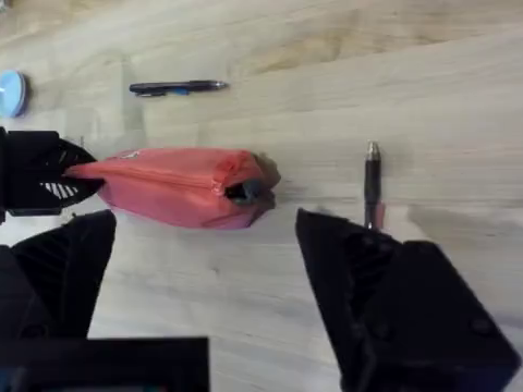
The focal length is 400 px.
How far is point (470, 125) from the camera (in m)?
0.32
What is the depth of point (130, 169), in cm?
40.8
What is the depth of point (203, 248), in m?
0.45
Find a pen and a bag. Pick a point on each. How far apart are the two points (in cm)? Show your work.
Pen: pixel (160, 88), depth ≈ 49.0 cm
Bag: pixel (187, 186), depth ≈ 36.7 cm
Difference in the image plane ≈ 12.8 cm
Depth difference = 49.0 − 36.7 = 12.3 cm
Total distance = √(difference in the image plane² + depth difference²) = √(12.8² + 12.3²) = 17.8 cm
